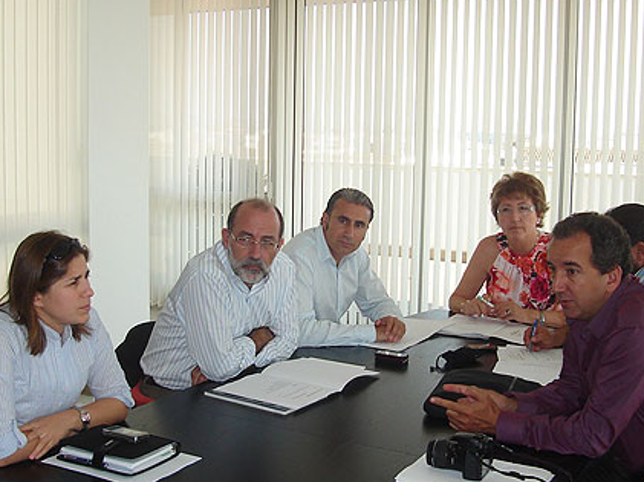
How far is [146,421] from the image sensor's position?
8.56 ft

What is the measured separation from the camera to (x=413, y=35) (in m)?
6.62

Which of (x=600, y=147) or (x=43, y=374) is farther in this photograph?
(x=600, y=147)

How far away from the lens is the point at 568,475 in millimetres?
2312

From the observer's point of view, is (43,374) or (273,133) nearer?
(43,374)

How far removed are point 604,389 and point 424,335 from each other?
1.47 meters

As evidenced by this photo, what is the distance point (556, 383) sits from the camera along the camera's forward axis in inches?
114

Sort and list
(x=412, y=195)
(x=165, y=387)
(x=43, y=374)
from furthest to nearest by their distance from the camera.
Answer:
1. (x=412, y=195)
2. (x=165, y=387)
3. (x=43, y=374)

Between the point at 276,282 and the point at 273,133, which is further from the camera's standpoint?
the point at 273,133

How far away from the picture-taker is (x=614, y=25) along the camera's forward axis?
5.98 m

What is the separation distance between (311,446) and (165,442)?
0.42 m

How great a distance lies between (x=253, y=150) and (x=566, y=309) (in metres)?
4.90

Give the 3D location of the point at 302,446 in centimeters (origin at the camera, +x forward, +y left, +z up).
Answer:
(243, 6, -58)

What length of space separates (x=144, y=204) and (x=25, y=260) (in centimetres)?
320

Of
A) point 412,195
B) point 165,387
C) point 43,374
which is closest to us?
point 43,374

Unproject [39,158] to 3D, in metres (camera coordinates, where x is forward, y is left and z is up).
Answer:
(5.25, 1.73, 0.51)

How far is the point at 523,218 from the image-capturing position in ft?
15.2

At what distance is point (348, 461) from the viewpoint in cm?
233

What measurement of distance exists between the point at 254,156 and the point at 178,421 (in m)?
5.00

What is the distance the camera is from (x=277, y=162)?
24.0ft

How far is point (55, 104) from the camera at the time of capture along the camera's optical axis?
17.4 ft

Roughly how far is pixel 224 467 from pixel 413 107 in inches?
190

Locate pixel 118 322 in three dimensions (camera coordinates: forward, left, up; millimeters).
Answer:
(5773, 1369, -546)
